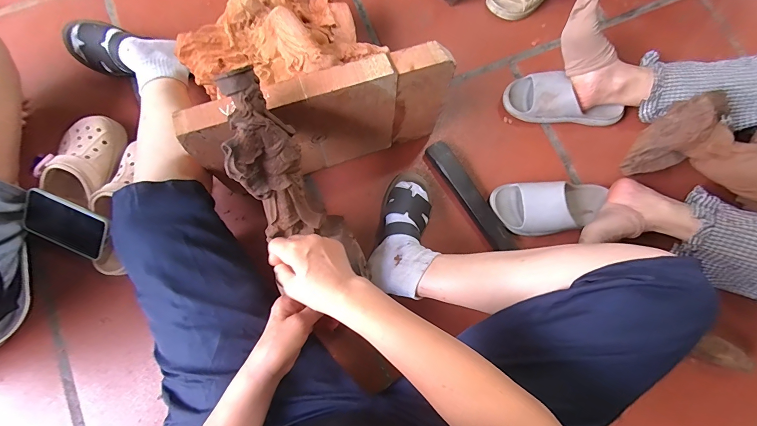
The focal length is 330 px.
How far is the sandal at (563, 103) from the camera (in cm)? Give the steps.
Edges: (502, 100), (624, 106)
Real span ~ 25.5 cm
Span in pixels = sqrt((624 - 502)**2 + (106 - 100)**2) = 122 px
Depth = focal length * real span / span in pixels = 330 * 25.5 / 122 = 69.0 cm
